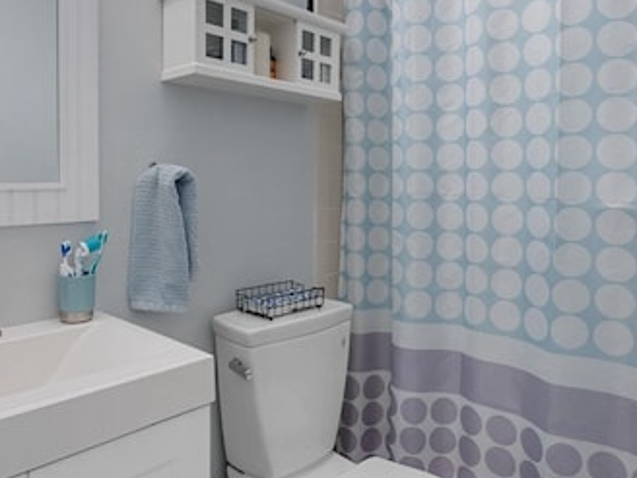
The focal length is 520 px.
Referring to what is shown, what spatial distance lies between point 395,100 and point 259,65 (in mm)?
436

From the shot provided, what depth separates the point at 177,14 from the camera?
1170 millimetres

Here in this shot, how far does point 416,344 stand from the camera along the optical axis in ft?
5.14

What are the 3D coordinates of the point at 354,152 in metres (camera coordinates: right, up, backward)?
(0.11, 0.28, -1.66)

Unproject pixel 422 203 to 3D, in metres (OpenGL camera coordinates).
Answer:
(0.29, 0.11, -1.52)

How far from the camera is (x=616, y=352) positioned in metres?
1.28

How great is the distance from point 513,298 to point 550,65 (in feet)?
1.93

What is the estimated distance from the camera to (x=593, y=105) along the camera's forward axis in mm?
1245

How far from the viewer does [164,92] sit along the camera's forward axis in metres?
1.23

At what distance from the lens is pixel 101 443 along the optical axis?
748 mm

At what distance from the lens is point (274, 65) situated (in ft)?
4.65

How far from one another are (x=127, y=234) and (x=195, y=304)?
0.27 metres

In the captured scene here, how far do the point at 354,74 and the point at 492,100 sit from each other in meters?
0.44

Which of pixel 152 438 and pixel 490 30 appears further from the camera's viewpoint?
pixel 490 30

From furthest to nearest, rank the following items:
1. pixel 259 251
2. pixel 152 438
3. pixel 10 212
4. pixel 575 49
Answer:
pixel 259 251, pixel 575 49, pixel 10 212, pixel 152 438

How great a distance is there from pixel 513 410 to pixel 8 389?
1.19 m

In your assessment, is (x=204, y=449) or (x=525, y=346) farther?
(x=525, y=346)

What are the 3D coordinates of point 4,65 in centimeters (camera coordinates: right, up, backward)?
(-63, 35, -97)

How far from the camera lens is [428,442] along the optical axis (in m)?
1.59

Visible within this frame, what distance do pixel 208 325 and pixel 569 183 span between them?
960 millimetres

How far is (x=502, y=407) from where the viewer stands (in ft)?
4.81

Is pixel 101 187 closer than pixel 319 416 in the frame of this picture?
Yes

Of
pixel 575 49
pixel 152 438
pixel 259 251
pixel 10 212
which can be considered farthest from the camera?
pixel 259 251
